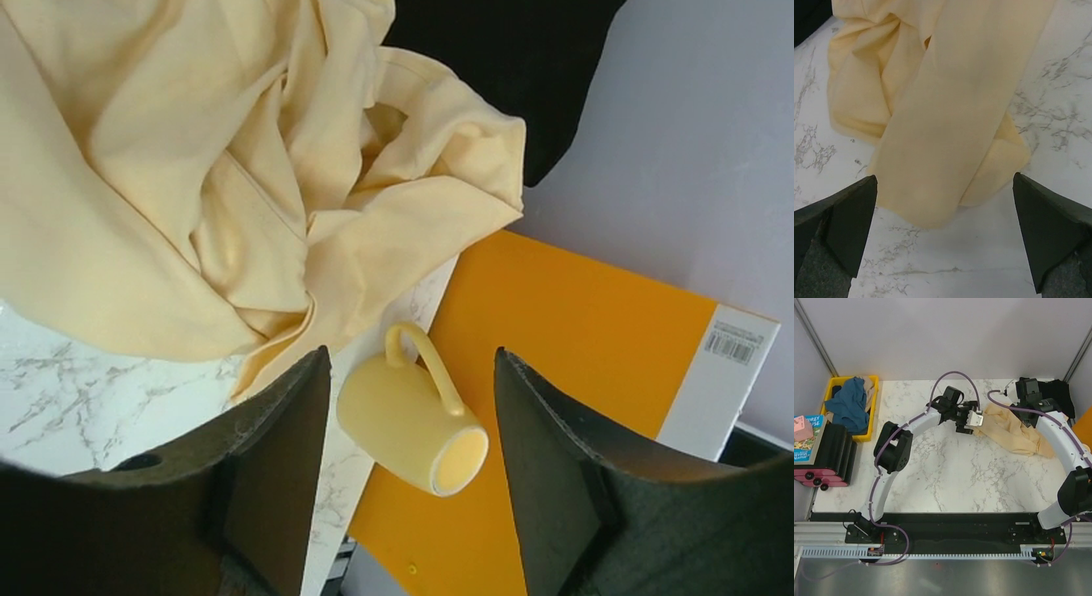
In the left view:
the black t-shirt at <512, 41> lateral side ... Right
fingertip distance (the orange folder at <591, 356>) ... 255 mm
end effector lateral offset to the yellow mug at <407, 428> ... Left 5 mm
the barcode label at <732, 346> lateral displacement ... Right 196 mm
